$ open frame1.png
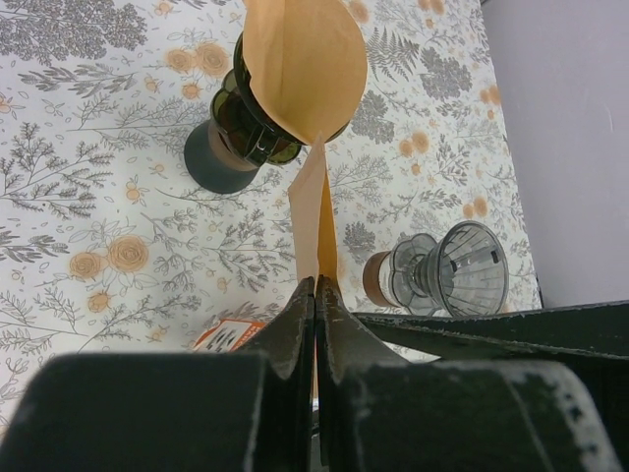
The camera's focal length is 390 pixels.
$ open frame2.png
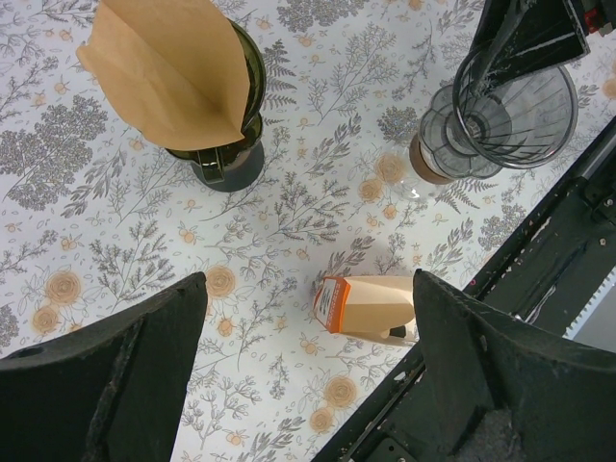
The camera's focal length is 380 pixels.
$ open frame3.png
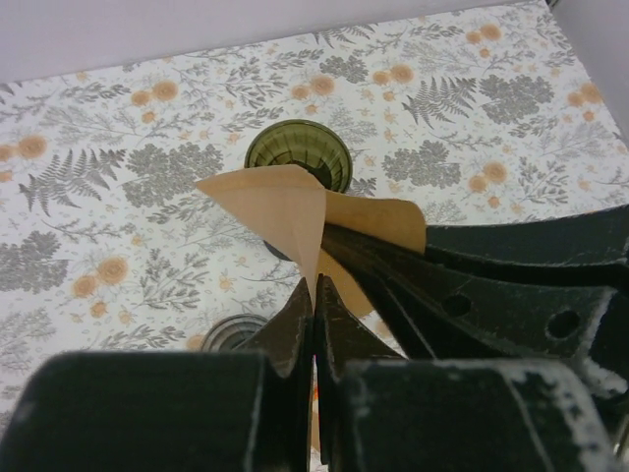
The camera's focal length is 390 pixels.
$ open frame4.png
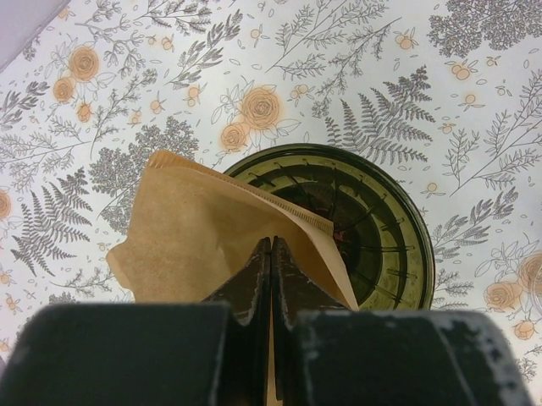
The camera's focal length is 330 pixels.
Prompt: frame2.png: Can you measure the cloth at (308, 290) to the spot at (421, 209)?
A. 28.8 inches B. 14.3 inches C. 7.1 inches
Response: C.

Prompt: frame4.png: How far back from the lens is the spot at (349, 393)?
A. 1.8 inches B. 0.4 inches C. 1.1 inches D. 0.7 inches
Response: C.

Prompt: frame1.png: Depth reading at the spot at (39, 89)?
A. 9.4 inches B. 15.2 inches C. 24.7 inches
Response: B.

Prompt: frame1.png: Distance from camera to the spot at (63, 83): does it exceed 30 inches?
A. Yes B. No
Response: B.

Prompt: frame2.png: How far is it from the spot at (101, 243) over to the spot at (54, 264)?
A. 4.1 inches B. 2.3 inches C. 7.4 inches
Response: B.

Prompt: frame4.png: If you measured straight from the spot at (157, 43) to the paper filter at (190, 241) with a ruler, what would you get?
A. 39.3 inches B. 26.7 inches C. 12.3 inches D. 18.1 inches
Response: C.

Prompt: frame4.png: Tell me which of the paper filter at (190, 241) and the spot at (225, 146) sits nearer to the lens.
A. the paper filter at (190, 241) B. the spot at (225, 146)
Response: A.

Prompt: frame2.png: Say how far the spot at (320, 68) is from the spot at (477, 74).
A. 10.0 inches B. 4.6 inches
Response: A.

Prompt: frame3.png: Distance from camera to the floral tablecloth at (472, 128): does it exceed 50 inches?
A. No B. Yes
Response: A.

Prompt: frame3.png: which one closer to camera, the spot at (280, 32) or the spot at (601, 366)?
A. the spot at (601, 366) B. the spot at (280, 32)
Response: A.

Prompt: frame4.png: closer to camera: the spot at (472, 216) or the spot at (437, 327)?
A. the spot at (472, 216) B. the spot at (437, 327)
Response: B.

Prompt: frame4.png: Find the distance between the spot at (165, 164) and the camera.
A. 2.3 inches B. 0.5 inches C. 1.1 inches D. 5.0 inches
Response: D.

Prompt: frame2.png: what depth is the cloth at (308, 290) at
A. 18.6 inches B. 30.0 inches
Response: A.

